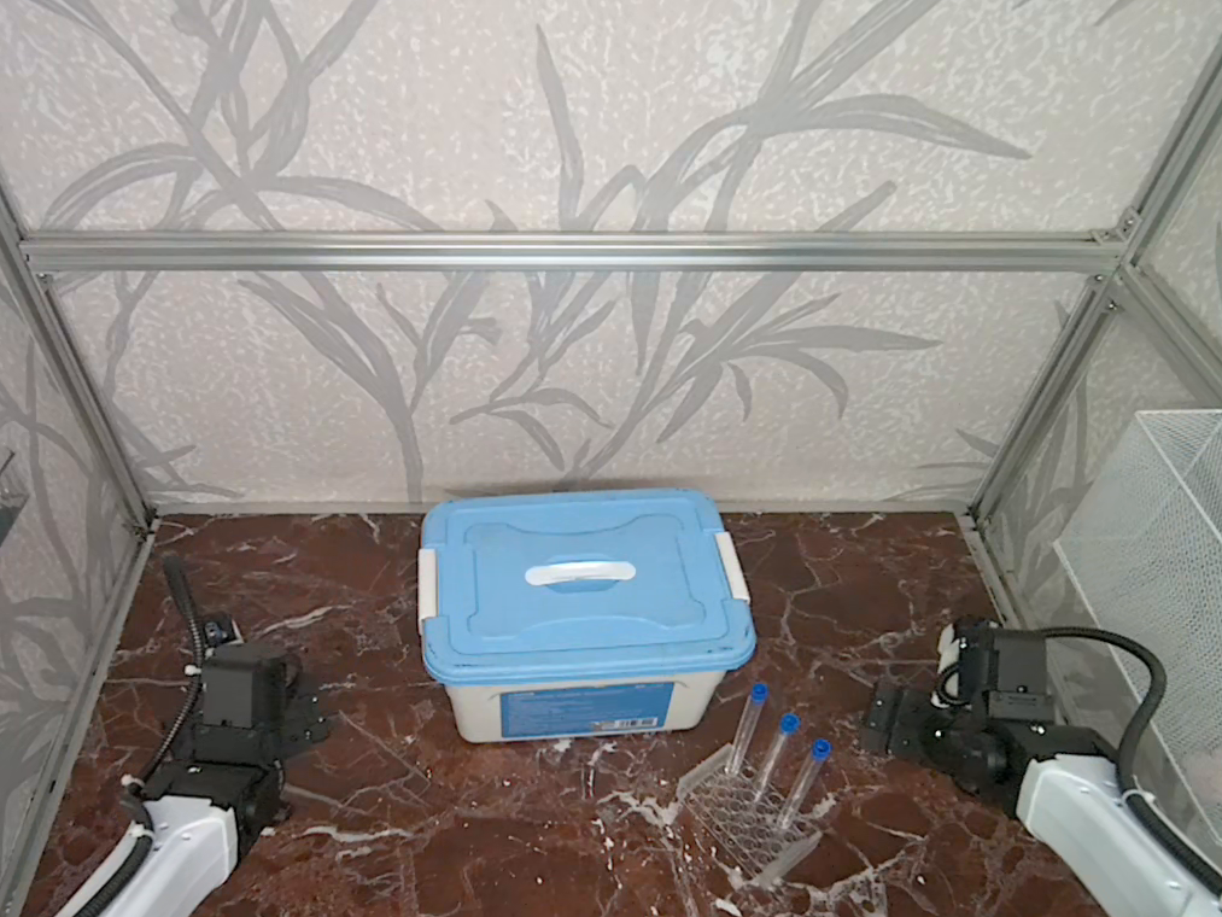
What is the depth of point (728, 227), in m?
0.971
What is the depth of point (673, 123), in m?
0.890
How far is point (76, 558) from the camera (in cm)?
112.6
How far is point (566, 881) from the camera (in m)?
0.906
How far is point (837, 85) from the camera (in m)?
0.864
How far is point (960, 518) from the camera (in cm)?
125.7
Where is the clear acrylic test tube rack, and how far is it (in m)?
(758, 837), 0.907 m
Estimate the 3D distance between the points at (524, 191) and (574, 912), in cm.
74.7
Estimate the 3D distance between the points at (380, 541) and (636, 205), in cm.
53.5
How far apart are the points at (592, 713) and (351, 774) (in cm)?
27.7
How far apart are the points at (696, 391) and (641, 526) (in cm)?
26.6
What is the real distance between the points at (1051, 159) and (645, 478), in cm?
57.7
